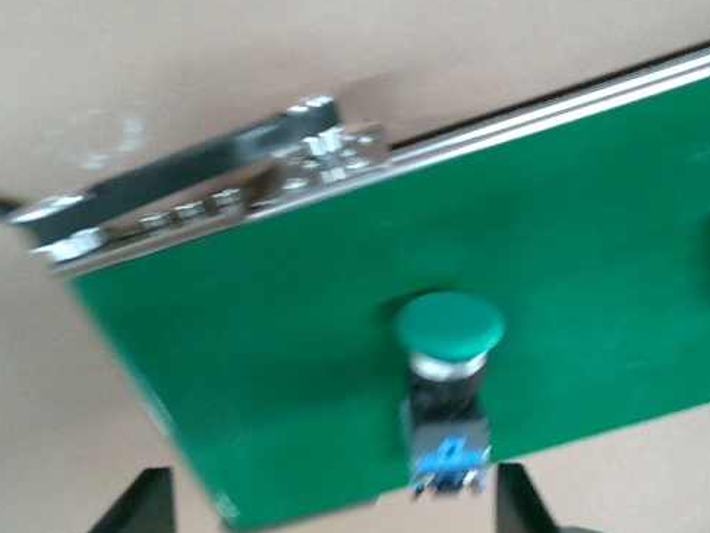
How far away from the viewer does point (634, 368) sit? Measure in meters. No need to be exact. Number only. 0.24
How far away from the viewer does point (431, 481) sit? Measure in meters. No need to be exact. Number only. 0.22
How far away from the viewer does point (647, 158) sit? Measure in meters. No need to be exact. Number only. 0.20
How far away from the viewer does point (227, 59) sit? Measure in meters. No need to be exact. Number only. 0.25
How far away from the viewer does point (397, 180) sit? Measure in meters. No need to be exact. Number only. 0.20
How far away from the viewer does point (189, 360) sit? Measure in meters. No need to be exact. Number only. 0.24
